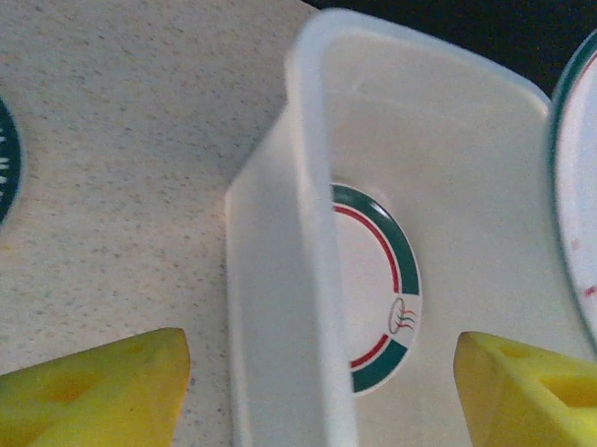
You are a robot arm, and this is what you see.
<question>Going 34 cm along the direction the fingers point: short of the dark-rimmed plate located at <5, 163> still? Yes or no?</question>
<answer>no</answer>
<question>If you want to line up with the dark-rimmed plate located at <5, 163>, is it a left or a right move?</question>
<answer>left</answer>
